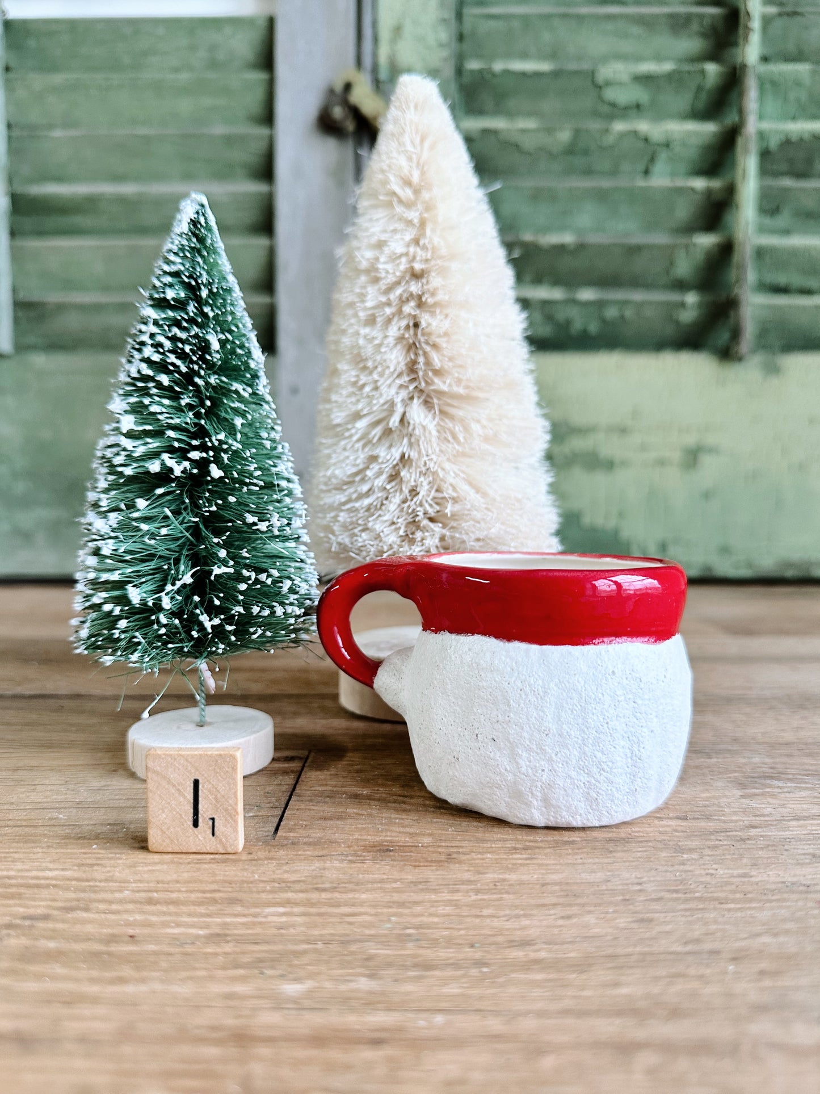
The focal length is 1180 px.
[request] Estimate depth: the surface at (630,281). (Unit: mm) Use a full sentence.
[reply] The camera is separated from the surface at (630,281) by 486 mm.
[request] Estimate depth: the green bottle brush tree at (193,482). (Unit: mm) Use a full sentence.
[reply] The camera is separated from the green bottle brush tree at (193,482) by 254 mm.
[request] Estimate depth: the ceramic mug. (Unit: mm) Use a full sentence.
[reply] The camera is separated from the ceramic mug by 220 mm.
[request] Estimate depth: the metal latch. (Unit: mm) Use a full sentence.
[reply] The camera is separated from the metal latch by 473 mm.
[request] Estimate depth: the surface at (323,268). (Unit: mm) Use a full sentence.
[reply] The camera is separated from the surface at (323,268) by 488 mm.
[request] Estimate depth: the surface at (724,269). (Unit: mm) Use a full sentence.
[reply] The camera is separated from the surface at (724,269) by 483 mm.
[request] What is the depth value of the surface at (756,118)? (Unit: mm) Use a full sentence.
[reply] The depth of the surface at (756,118) is 476 mm.
